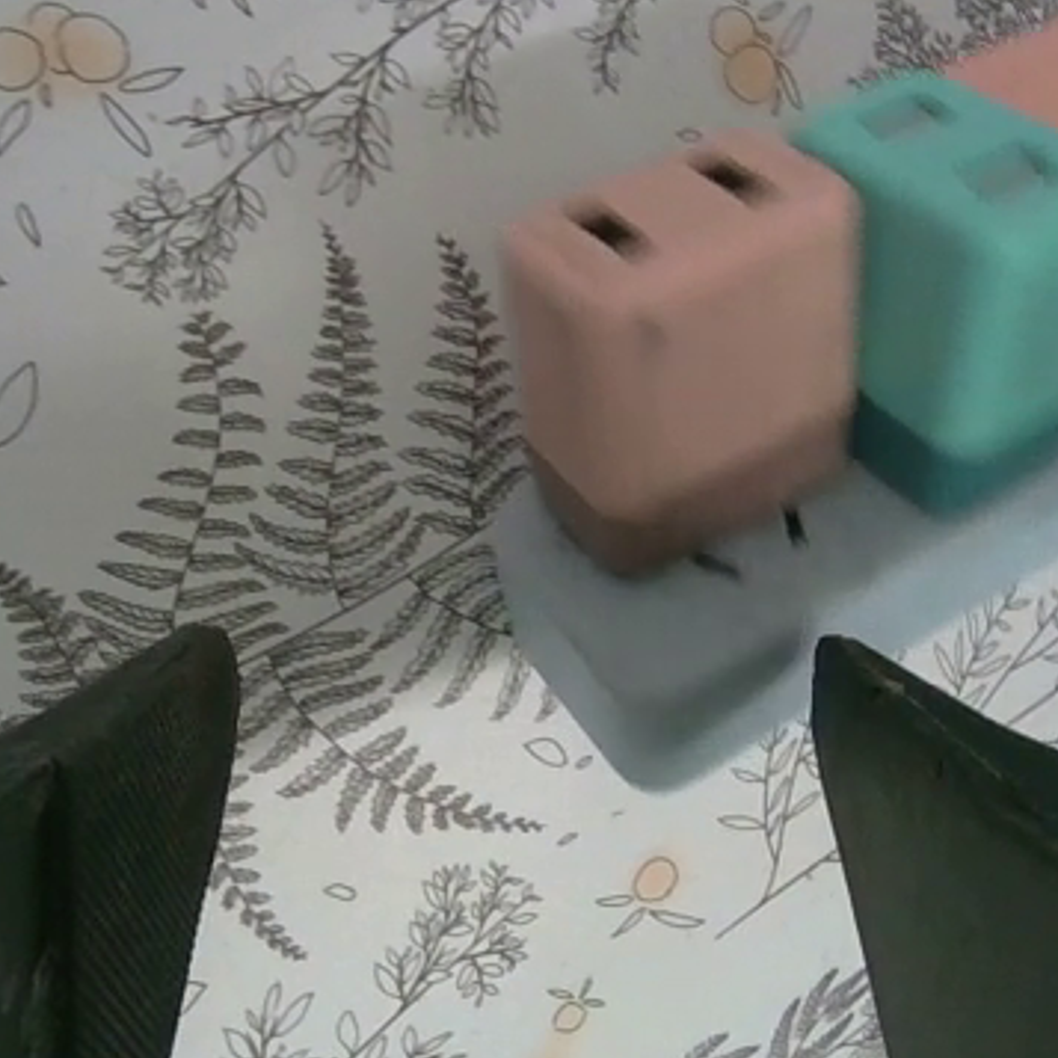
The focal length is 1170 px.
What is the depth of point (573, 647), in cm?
15.6
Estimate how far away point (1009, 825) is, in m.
0.09
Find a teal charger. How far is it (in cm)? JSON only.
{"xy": [1000, 223], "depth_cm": 13.2}
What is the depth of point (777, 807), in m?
0.21
